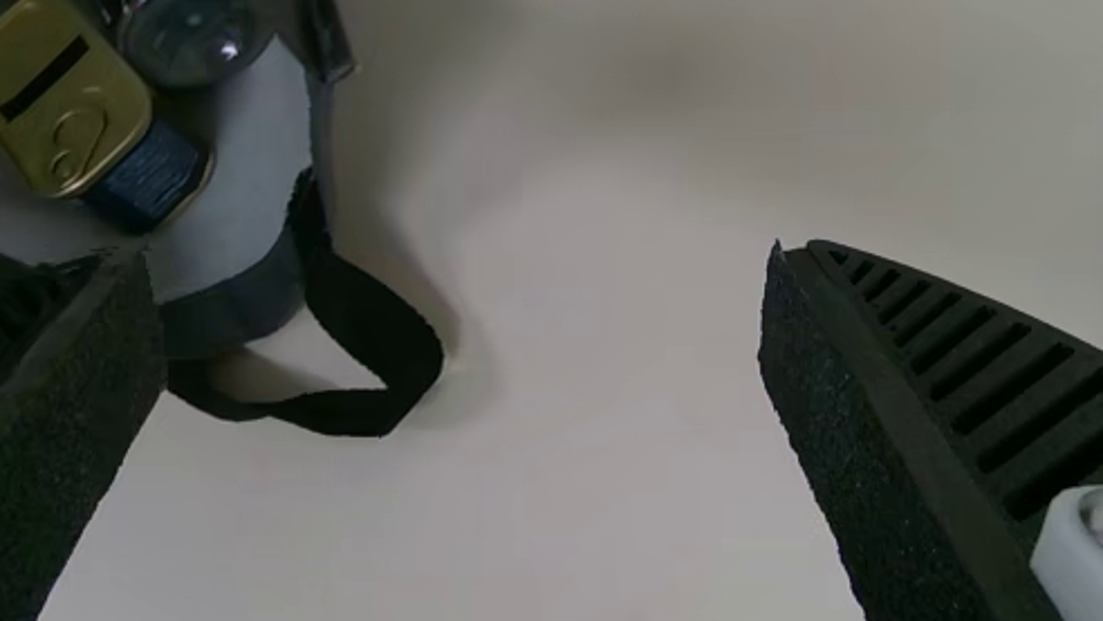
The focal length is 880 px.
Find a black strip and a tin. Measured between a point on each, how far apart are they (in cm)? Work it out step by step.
Black strip: pixel (66, 59), depth ≈ 34.0 cm
Tin: pixel (70, 115), depth ≈ 32.9 cm
Difference across the image ≈ 2.4 cm
Depth difference = 34.0 − 32.9 = 1.1 cm
Straight-line distance = √(difference across the image² + depth difference²) = √(2.4² + 1.1²) = 2.6 cm
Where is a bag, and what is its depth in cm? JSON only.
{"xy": [241, 261], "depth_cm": 34.3}
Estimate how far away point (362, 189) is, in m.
0.334
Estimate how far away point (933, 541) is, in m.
0.069
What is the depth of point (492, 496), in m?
0.283
